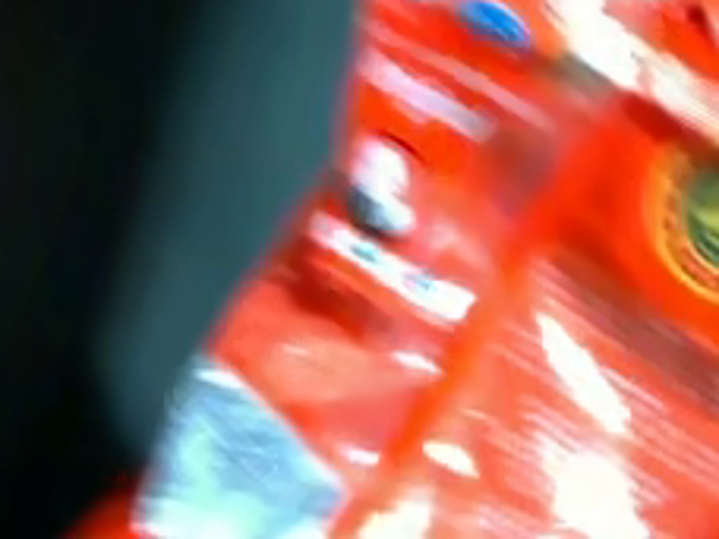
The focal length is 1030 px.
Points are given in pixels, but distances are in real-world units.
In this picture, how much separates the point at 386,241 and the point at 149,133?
69mm

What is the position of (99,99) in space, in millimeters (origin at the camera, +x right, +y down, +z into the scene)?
(-46, -31, 205)

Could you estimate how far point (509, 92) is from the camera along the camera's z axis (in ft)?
0.54

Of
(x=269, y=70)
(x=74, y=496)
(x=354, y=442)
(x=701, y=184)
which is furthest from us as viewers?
(x=74, y=496)

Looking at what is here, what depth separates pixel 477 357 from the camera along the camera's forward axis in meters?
0.16

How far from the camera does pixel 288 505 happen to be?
0.579ft

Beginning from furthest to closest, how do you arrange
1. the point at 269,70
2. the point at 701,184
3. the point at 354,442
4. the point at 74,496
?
the point at 74,496 → the point at 269,70 → the point at 354,442 → the point at 701,184

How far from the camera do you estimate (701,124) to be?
151 mm

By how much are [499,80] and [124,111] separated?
0.08 meters

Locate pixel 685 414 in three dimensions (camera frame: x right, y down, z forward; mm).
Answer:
(49, 22, 148)

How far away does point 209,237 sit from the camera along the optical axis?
8.68 inches

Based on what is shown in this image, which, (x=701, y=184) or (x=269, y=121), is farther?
(x=269, y=121)

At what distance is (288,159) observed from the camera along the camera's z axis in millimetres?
212

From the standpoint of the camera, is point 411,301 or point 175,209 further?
point 175,209

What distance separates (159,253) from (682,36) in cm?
12.0

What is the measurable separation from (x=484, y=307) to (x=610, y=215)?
2.4 centimetres

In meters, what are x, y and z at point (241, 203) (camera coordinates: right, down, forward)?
(-0.023, -0.013, 0.217)

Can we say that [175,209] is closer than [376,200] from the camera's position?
No

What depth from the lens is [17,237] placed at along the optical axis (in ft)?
0.66

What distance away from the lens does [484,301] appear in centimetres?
16.1

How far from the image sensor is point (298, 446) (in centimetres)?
17.6

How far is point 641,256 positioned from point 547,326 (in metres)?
0.02

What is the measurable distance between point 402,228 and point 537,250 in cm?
2.4
